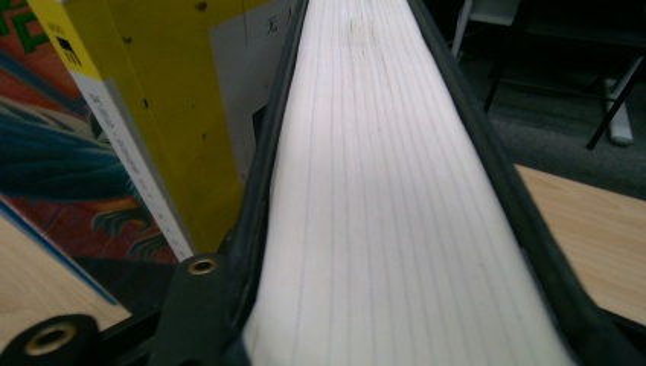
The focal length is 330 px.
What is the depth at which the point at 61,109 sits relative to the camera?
0.447ft

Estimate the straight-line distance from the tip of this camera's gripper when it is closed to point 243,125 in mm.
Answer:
86

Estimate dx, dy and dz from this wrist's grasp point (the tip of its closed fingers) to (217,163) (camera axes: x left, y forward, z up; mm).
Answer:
(61, 52, 16)

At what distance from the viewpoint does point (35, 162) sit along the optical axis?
0.137 metres

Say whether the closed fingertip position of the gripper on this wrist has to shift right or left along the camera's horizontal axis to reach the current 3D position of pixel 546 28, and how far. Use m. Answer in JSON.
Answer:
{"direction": "right", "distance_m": 0.794}

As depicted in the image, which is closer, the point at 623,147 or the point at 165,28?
the point at 165,28

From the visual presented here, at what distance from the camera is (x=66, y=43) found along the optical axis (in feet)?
0.322

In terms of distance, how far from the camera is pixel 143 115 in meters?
0.121

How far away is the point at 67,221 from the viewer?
156mm

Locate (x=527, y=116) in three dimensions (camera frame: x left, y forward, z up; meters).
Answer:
(-0.927, 1.484, 0.299)

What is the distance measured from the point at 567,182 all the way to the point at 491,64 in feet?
5.662

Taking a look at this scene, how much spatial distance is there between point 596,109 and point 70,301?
77.71 inches

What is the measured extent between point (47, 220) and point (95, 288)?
5.6 centimetres

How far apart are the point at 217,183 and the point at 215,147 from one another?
0.80 inches

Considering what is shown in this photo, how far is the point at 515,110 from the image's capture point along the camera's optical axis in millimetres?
1516

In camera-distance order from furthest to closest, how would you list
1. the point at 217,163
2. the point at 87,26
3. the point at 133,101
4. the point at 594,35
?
the point at 594,35
the point at 217,163
the point at 133,101
the point at 87,26

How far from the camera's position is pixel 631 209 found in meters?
0.315

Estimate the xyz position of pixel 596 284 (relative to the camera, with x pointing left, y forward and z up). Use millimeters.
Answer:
(-220, 264, -81)

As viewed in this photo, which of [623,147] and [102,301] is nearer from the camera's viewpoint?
[102,301]

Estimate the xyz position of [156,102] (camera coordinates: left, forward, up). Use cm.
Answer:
(6.2, 12.3, 3.0)

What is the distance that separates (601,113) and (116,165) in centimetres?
192.7

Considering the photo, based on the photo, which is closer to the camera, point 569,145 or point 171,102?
point 171,102

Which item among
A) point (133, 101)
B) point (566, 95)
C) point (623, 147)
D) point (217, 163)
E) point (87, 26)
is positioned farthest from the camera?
point (566, 95)

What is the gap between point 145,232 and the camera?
19.0cm

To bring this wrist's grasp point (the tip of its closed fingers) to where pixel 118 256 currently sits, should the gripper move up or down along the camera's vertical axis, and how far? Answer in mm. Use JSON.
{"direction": "down", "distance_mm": 35}

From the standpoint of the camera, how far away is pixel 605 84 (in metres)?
1.543
